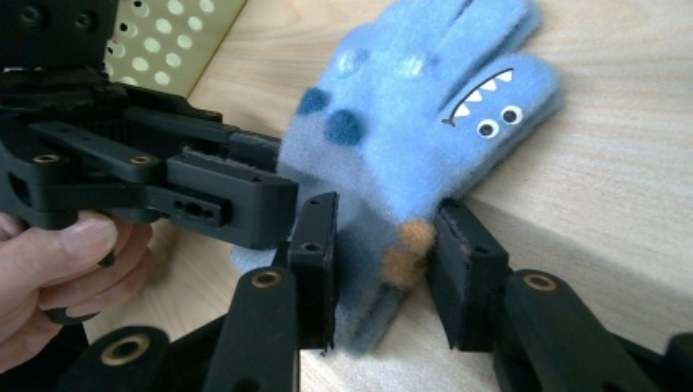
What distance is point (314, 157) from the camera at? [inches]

Roughly 4.9 inches.

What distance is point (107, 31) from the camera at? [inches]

Roughly 6.1 inches.

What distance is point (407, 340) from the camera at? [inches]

Roughly 4.2 inches.

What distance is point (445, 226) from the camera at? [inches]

Roughly 3.1 inches.

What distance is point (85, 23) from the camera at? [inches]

Roughly 5.7 inches.

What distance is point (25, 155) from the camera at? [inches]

Roughly 3.9 inches.

